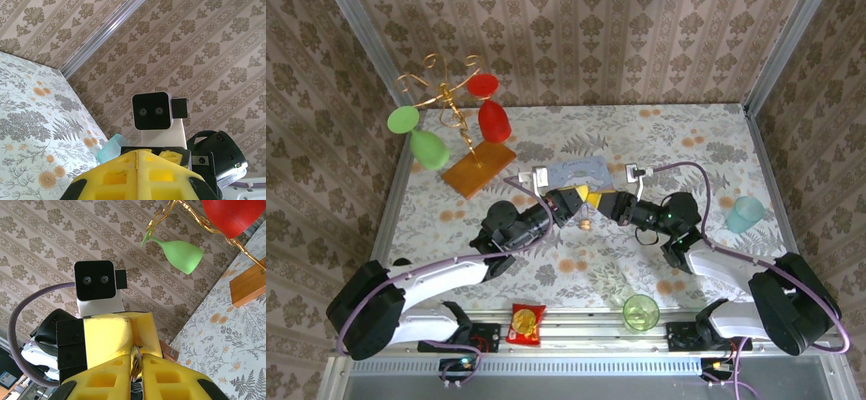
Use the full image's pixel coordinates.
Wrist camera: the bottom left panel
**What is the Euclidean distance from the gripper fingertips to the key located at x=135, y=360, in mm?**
roughly 7 millimeters

